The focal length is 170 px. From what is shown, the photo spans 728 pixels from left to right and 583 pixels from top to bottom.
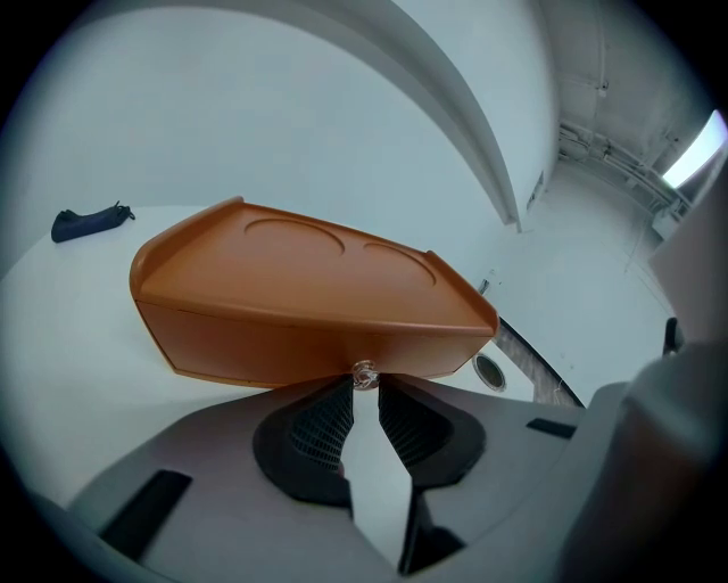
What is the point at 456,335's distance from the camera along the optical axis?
0.12 metres

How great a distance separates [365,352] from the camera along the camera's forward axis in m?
0.10

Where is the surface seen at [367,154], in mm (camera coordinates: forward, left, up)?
(560, -12, 534)

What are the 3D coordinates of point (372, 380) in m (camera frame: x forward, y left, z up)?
(0.098, -0.005, -0.054)

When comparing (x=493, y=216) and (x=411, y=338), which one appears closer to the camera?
(x=411, y=338)

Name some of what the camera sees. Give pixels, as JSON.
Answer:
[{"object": "small clear knob", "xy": [364, 370]}]

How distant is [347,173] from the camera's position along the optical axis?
57.7 centimetres

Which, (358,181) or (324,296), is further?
(358,181)

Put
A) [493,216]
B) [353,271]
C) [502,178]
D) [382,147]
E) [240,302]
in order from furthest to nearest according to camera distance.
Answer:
[493,216] > [502,178] > [382,147] > [353,271] > [240,302]

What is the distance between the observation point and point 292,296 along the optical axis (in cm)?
8.9

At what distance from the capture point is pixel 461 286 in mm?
168

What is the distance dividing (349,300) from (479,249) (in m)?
2.23

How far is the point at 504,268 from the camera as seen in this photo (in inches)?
95.51

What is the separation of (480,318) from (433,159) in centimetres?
94.2

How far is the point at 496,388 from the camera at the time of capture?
0.570 feet

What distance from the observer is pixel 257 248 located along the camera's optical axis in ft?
0.35

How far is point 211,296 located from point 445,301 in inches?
6.45

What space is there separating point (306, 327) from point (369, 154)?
733mm
